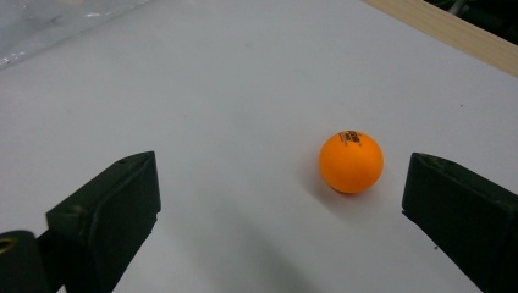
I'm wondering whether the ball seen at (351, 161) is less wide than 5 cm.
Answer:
yes
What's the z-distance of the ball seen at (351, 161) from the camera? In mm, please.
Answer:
About 155 mm.
